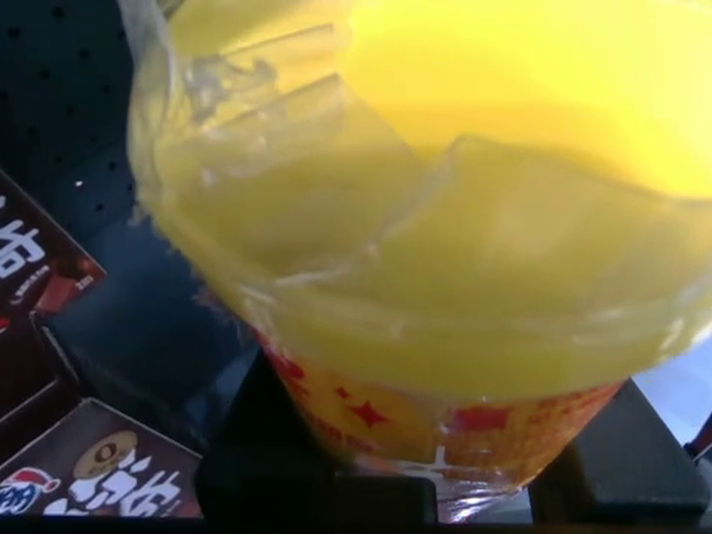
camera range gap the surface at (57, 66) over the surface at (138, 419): 11.2 cm
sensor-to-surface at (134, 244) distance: 35.2 cm
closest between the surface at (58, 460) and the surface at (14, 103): The surface at (58, 460)
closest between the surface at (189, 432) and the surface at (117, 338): The surface at (189, 432)
